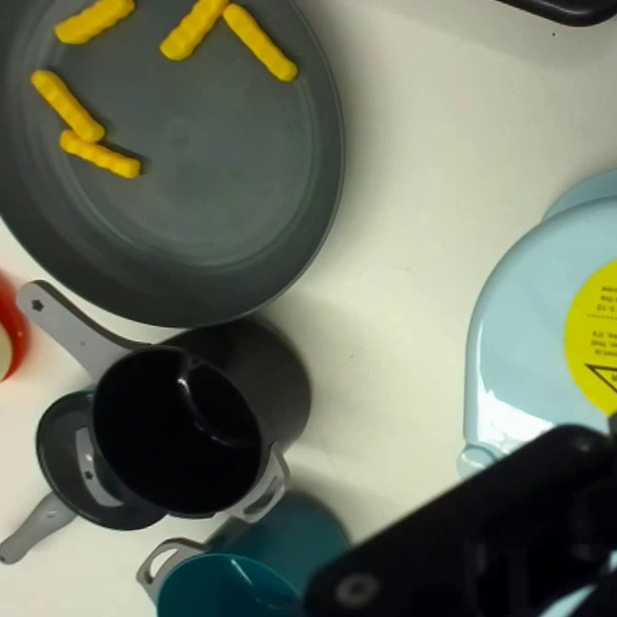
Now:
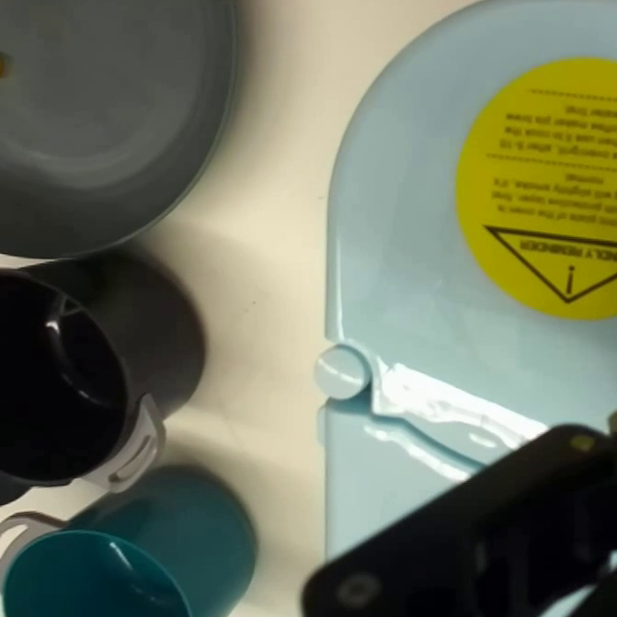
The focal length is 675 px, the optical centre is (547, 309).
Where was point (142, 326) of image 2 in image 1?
[266, 385]
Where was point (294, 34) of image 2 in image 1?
[386, 134]
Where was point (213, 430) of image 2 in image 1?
[316, 462]
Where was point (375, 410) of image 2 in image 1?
hidden
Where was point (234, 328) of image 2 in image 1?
[334, 378]
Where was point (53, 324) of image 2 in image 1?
[182, 380]
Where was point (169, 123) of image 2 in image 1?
[282, 211]
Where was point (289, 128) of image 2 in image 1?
[381, 212]
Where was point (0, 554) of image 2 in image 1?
[154, 572]
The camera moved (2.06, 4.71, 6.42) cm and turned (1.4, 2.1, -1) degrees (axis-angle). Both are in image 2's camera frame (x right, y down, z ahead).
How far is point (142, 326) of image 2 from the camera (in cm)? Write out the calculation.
Same point in image 1: (266, 385)
Lens distortion: small
Corrected for the turn = (266, 385) rotated by (-1.4, -2.1, 1) degrees = (234, 398)
Shift in x = 234 - 142 = 92 px
Pixels from centre = 234 - 547 = -313 px
Depth = (focal length * move right - pixels from centre * move ahead) / shift = (675 * 2.06 - (-313) * 6.42) / 92 = (1390.5 - (-2009.46)) / 92 = 3399.96 / 92 = 37.0 cm
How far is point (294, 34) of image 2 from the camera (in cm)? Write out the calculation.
Same point in image 1: (386, 134)
Lens distortion: small
Corrected for the turn = (386, 134) rotated by (-1.4, -2.1, 1) degrees = (364, 147)
Shift in y = 147 - 34 = 113 px
Pixels from centre = 147 - 309 = -162 px
Depth = (focal length * move down - pixels from centre * move ahead) / shift = (675 * 4.71 - (-162) * 6.42) / 113 = (3179.25 - (-1040.04)) / 113 = 4219.29 / 113 = 37.3 cm
